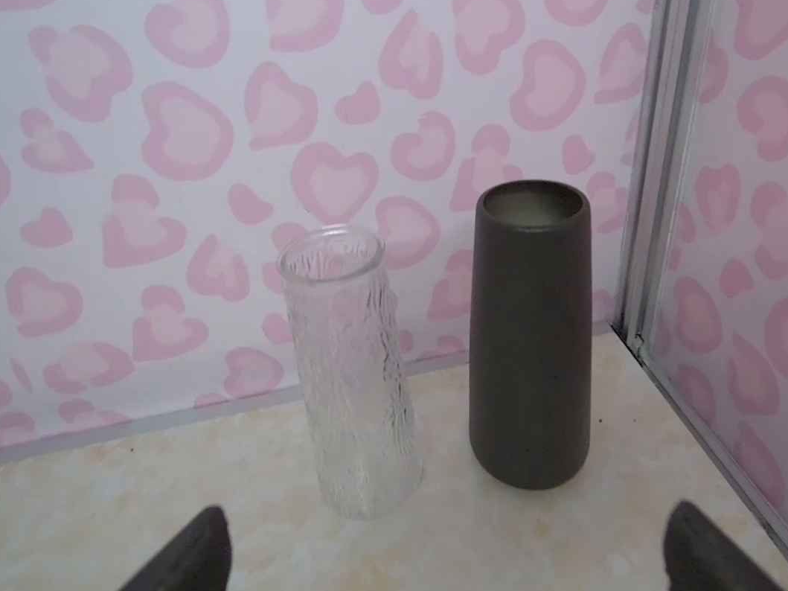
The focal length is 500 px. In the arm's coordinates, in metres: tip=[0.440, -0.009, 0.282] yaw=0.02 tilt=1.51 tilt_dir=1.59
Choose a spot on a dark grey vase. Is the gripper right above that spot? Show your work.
Dark grey vase: pixel (531, 340)
Going straight down, the gripper lands: below the image
Error right in the image ≈ 0.050 m
Error up in the image ≈ 0.194 m
Image right, in the arm's axes = (cos(yaw), sin(yaw)) = (cos(0.02), sin(0.02)) = (1.000, 0.020)
Image up, in the arm's axes = (-sin(yaw), cos(yaw)) = (-0.020, 1.000)
Move = error right · image right + error up · image up = 0.050 · (1.000, 0.020) + 0.194 · (-0.020, 1.000) = (0.046, 0.195) m
New position = tip + move = (0.440, -0.009) + (0.046, 0.195) = (0.486, 0.186) m
Length of the move = √(0.046² + 0.195²) = 0.200 m
Lined up (within 0.02 m)? 0.200 ≥ 0.02, so no
